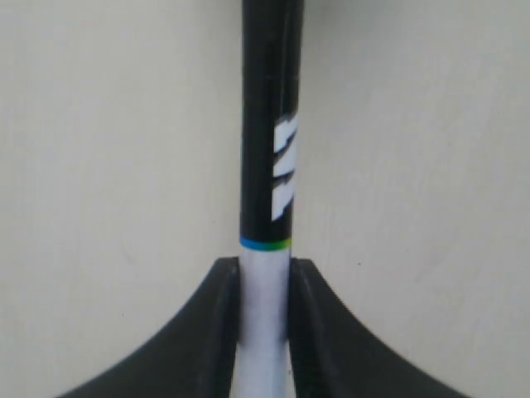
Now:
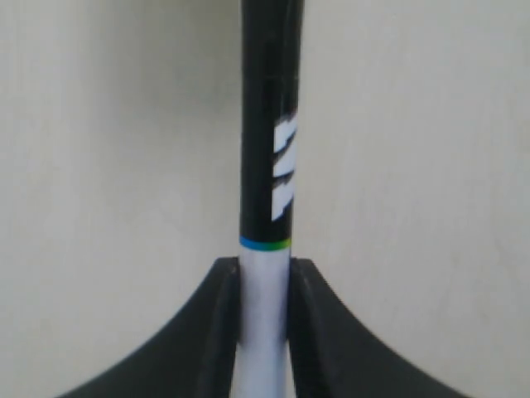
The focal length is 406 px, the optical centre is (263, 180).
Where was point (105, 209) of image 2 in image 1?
out of view
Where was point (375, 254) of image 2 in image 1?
out of view
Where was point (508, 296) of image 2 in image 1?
out of view
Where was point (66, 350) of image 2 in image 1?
[145, 121]
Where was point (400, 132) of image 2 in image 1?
out of view
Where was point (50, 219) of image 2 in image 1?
out of view
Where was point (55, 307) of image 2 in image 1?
[130, 63]
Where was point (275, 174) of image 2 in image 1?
moved
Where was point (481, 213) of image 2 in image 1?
out of view
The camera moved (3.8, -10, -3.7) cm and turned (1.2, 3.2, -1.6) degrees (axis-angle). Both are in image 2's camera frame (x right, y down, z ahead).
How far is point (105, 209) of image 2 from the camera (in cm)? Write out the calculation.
In image 1: out of view, so can't triangulate
Depth ≈ 17.5 cm
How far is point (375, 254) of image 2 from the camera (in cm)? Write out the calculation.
In image 1: out of view, so can't triangulate
Depth ≈ 16.4 cm
